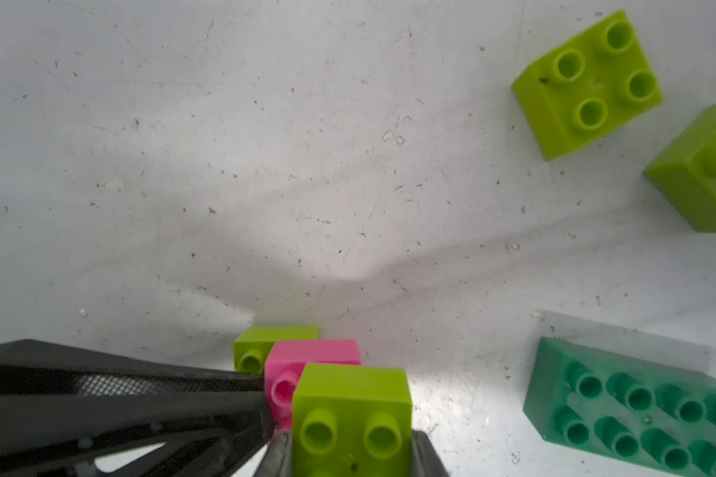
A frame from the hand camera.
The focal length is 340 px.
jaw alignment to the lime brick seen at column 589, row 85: 3 inches to the right, then 3 inches up
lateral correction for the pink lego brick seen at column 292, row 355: Left
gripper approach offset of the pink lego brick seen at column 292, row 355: 1 inch
